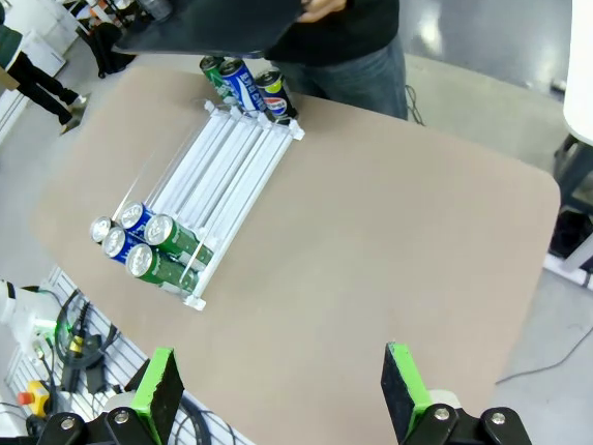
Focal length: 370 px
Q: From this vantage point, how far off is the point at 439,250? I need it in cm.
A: The camera is 53.8 cm from the point at 439,250.
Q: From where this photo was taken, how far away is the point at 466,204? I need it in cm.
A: 55.1 cm, roughly.
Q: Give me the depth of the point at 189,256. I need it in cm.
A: 59.6 cm, roughly.
